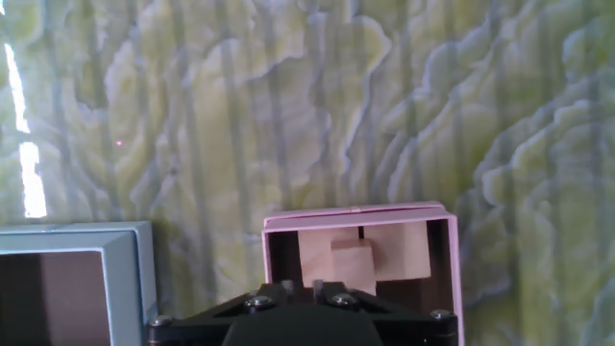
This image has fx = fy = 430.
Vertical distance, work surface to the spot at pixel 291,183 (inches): 0.0
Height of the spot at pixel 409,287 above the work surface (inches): 1.7
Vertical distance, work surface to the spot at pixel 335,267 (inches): 2.5
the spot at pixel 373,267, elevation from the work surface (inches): 2.4
